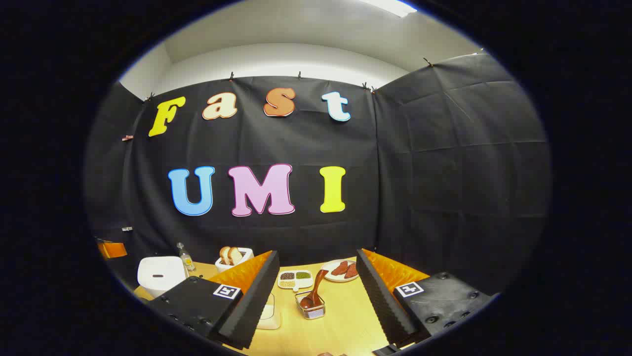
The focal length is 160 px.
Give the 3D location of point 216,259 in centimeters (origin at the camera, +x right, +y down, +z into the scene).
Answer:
(-61.3, 53.6, 69.9)

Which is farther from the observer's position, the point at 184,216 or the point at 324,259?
the point at 324,259

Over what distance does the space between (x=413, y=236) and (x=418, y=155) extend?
1.883 feet

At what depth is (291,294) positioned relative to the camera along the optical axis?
0.495 metres

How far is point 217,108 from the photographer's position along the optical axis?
73.6cm

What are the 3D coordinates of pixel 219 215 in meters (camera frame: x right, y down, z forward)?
(-0.548, 0.217, 0.751)

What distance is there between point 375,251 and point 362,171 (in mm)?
725

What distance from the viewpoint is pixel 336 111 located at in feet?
3.460

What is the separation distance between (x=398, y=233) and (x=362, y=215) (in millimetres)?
302

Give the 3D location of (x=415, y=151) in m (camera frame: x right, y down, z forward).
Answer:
(0.623, -0.221, 0.840)

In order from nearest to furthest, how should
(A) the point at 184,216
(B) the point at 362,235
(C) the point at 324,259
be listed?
1. (A) the point at 184,216
2. (C) the point at 324,259
3. (B) the point at 362,235

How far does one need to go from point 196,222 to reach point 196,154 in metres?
0.448

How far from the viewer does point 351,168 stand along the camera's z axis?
3.432ft

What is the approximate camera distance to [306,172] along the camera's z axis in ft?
3.095

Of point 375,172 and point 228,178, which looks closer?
point 228,178

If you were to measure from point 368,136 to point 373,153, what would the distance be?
15.0cm

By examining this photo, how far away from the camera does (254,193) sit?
0.826 meters

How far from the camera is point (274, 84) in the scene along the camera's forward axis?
2.954ft

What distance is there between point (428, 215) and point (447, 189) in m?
0.207

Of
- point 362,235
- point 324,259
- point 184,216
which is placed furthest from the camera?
point 362,235

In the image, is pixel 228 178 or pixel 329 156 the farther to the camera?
pixel 329 156

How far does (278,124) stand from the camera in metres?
0.903

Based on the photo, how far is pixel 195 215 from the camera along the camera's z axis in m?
0.691
